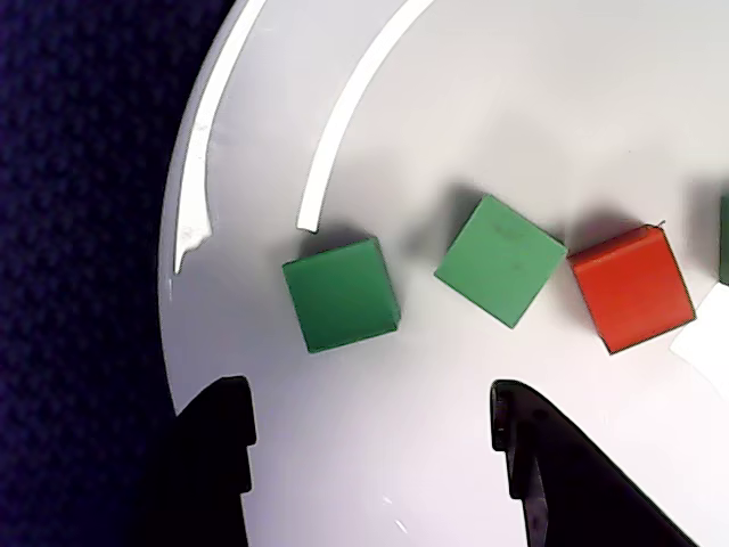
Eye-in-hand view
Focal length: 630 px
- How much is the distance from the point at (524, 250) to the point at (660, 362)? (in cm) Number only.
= 4.8
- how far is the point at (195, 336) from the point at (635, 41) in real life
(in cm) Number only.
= 13.2
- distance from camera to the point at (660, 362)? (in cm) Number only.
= 14.0
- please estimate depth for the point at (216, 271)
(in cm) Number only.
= 14.8
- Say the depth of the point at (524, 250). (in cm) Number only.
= 12.7
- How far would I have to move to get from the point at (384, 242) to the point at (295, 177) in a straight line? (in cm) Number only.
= 2.6
